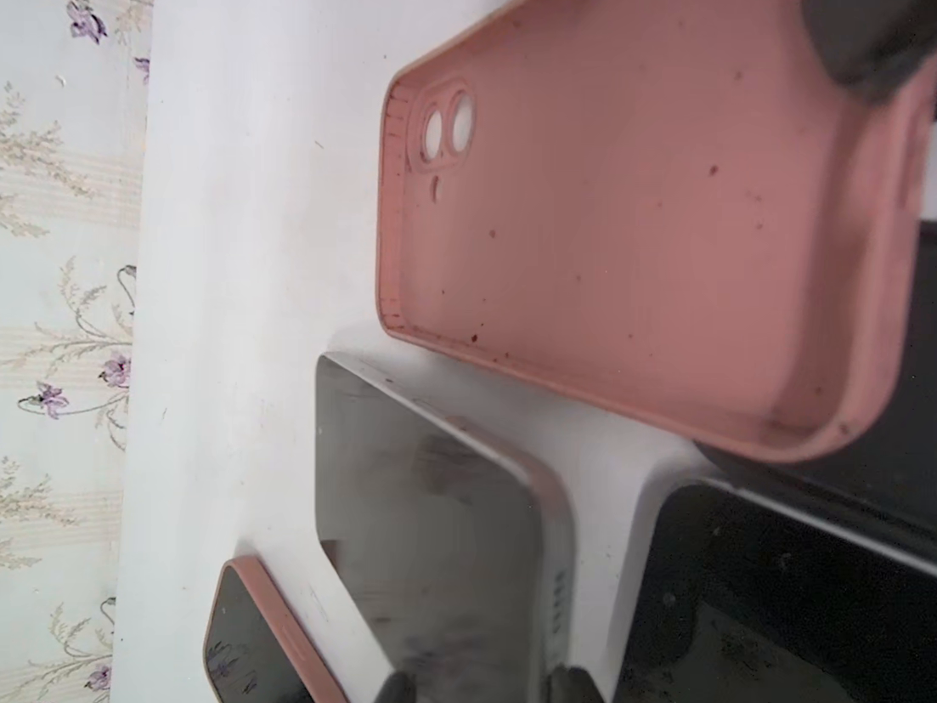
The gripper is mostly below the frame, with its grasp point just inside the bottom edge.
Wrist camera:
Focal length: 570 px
Depth reading at the pink case located at column 638, row 225?
Answer: roughly 105mm
Is the gripper pointing at the pink case located at column 638, row 225 tightly enough, meaning within 28mm?
Answer: no
